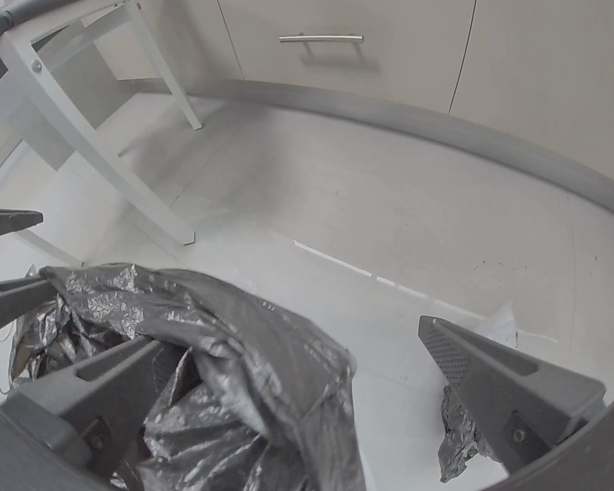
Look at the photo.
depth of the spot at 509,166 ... 40.1 cm.
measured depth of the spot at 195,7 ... 31.9 cm.
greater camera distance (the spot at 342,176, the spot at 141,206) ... The spot at 342,176.
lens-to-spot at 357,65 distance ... 33.3 cm.
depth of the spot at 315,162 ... 47.4 cm.
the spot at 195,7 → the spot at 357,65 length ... 38.3 cm.
